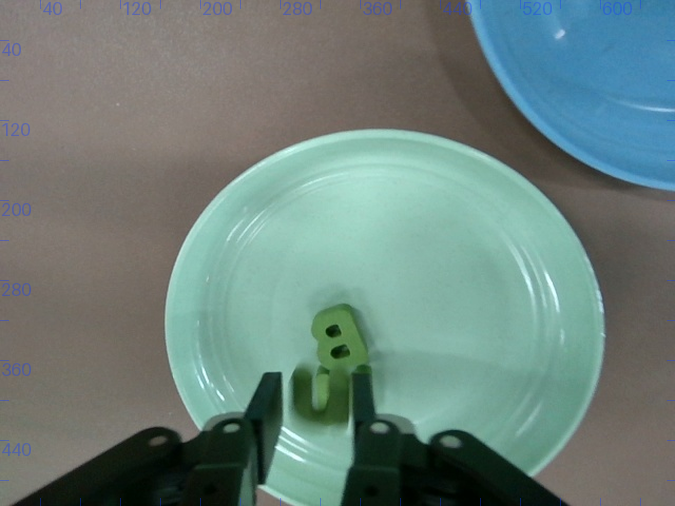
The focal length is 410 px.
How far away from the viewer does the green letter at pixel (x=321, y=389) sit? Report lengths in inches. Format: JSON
{"value_in": 7.2}
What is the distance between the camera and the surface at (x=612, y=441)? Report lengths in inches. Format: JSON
{"value_in": 8.5}
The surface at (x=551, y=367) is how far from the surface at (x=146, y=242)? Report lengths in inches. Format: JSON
{"value_in": 8.3}
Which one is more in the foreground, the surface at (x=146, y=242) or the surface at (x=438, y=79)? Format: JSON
{"value": "surface at (x=438, y=79)"}
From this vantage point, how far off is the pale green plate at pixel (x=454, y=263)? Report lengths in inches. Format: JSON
{"value_in": 7.6}
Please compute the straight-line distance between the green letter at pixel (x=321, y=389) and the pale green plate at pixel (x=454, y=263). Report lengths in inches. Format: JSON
{"value_in": 3.3}
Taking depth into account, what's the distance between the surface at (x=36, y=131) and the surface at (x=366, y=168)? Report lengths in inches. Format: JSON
{"value_in": 6.5}
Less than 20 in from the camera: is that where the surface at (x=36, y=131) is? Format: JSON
{"value": true}
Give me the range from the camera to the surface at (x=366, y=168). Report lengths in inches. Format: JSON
{"value_in": 7.1}
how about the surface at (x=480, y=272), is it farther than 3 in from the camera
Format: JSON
{"value": true}
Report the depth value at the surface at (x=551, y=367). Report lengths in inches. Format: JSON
{"value_in": 7.7}
